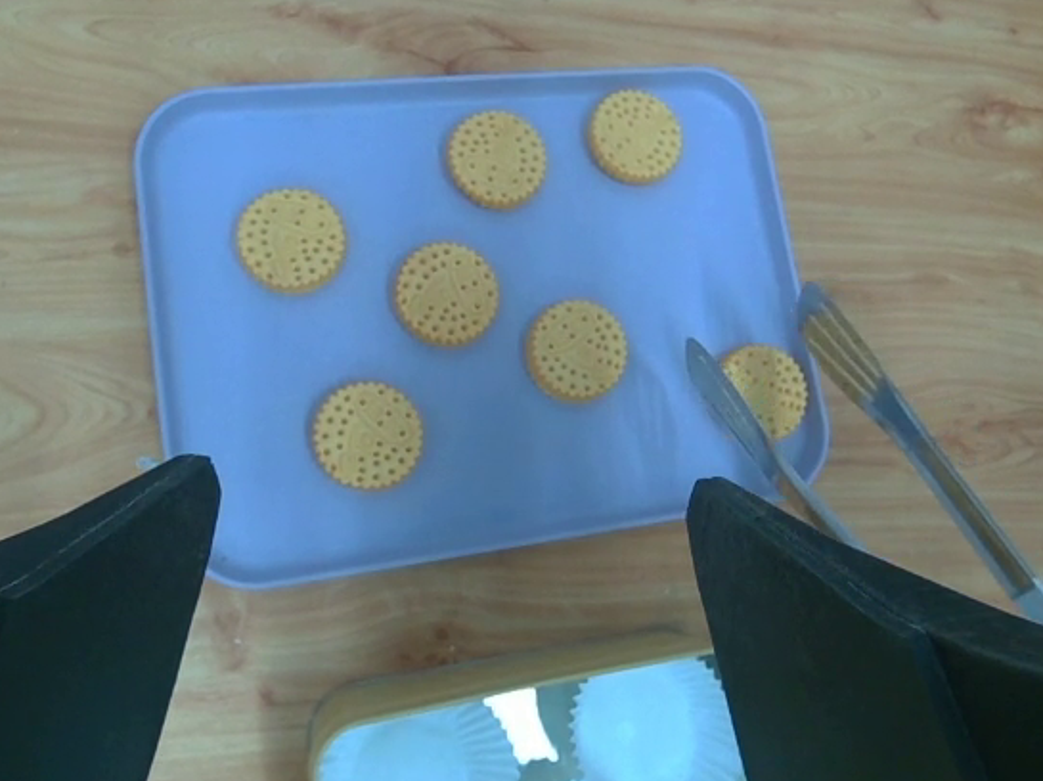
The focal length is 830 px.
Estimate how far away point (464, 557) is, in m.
0.37
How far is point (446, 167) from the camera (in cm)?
39.5
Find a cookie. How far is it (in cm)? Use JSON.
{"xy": [288, 228], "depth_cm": 37.0}
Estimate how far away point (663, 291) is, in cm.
40.6
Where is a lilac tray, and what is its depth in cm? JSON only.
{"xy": [542, 469], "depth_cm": 38.0}
